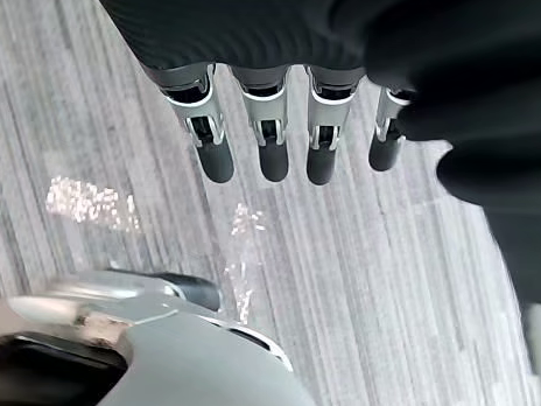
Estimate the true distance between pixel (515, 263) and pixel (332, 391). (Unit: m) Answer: Approximately 0.568 metres.
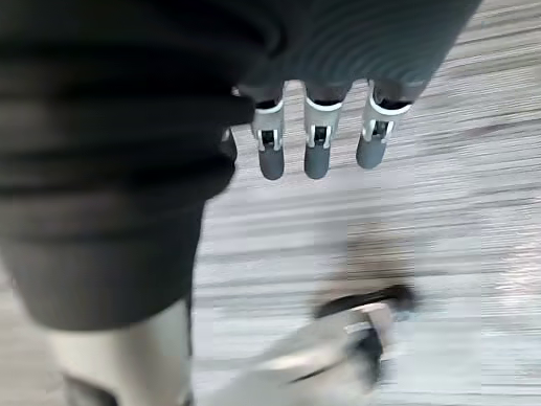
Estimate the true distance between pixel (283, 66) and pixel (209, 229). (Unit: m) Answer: Approximately 0.523 metres.
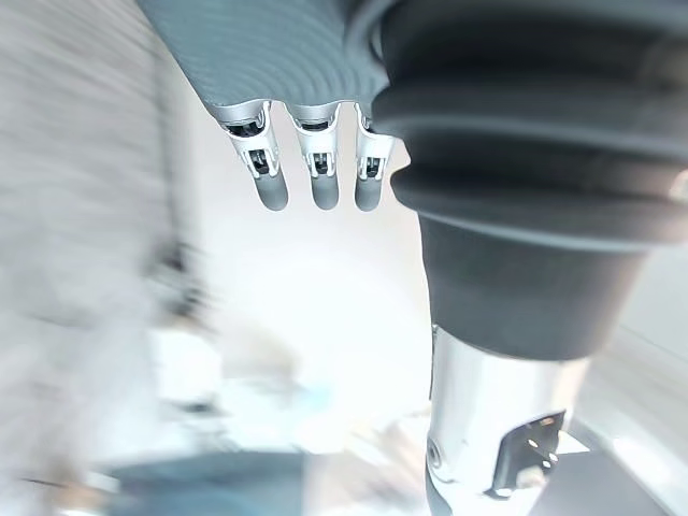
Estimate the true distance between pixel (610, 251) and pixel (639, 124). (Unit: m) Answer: Approximately 0.022 metres.
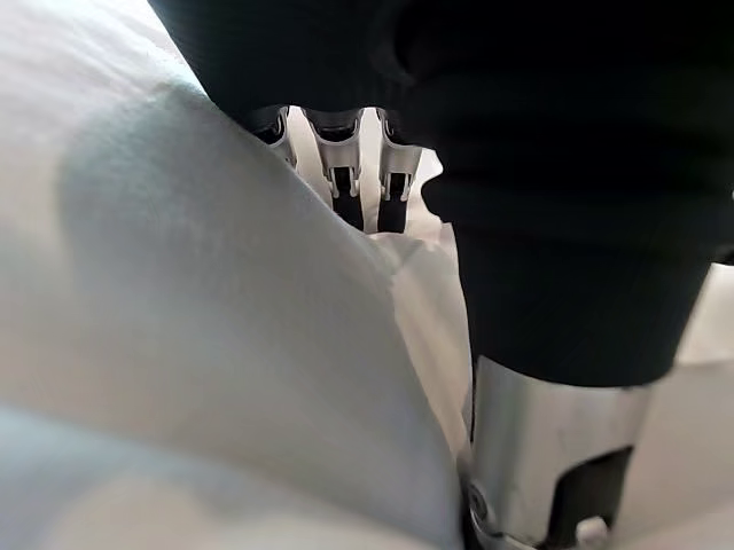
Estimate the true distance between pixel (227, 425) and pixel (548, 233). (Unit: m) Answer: Approximately 0.072 metres.
